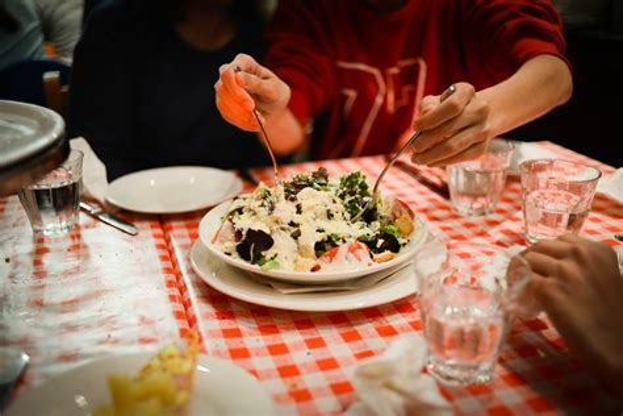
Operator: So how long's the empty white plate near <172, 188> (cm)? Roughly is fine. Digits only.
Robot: 17
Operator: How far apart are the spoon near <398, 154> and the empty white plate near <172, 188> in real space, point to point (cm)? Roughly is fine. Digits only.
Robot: 33
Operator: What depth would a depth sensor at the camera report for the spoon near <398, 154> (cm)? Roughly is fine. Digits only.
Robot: 97
